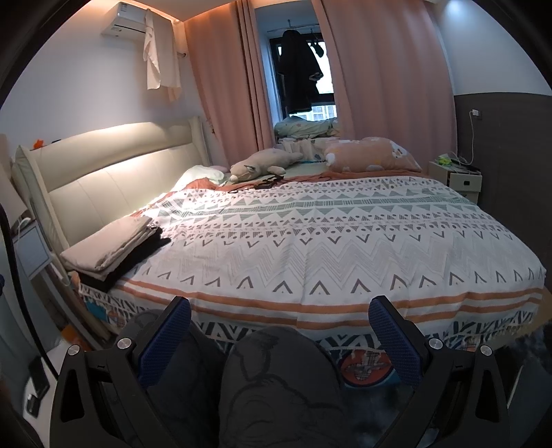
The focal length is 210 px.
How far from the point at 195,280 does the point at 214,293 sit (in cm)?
8.6

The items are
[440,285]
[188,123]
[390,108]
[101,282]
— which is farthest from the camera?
[188,123]

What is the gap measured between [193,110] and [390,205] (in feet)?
6.92

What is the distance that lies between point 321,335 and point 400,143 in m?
1.95

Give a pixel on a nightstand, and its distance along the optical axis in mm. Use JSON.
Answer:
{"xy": [455, 179], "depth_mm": 1250}

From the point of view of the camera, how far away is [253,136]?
185.2cm

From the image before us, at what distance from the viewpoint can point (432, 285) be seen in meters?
0.34

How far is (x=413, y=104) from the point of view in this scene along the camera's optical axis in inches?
54.57

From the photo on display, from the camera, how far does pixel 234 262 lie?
0.53 meters

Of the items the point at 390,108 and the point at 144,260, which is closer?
the point at 144,260

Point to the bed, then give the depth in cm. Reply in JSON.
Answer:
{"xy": [345, 241], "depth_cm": 55.3}

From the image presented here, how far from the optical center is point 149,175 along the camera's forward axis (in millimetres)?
1251

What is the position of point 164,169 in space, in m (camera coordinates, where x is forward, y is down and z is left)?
(1.408, -0.531, 0.886)

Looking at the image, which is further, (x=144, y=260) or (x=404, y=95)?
(x=404, y=95)

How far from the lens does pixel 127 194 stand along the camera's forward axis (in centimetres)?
104.4

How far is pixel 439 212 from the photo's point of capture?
2.030ft

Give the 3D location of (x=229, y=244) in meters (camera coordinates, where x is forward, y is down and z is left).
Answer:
(0.625, 0.020, 0.148)

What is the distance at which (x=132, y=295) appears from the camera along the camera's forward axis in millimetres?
464

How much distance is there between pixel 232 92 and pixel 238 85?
94 mm
